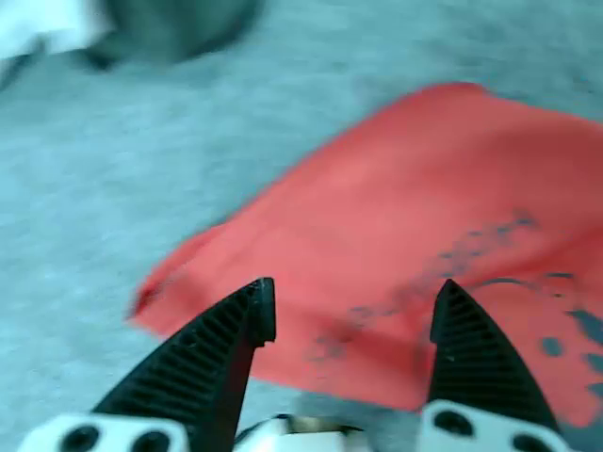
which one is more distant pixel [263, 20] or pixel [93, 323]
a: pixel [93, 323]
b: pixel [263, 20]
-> a
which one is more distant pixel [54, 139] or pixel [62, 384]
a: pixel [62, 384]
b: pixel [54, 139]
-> a
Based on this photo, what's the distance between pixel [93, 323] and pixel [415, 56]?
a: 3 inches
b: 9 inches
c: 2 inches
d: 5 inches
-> b
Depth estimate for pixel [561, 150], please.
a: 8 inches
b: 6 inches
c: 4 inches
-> a
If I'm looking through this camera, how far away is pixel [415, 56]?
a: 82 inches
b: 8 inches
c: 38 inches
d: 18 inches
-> b
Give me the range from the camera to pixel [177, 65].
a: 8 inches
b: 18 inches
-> a
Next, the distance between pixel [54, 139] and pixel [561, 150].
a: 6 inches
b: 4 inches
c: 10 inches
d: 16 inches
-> c
